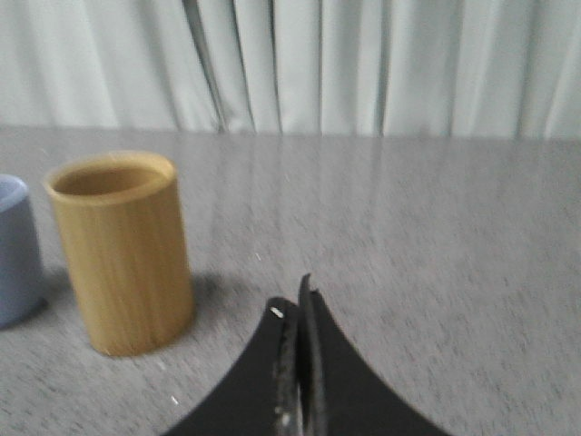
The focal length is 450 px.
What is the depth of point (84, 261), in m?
0.28
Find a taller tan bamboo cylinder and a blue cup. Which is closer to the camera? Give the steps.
Taller tan bamboo cylinder: pixel (115, 202), depth ≈ 26.6 cm
Blue cup: pixel (21, 267), depth ≈ 34.7 cm
Compare the depths: 26.6 < 34.7
Answer: taller tan bamboo cylinder
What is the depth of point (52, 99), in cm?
84.6
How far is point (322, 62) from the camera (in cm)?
73.0
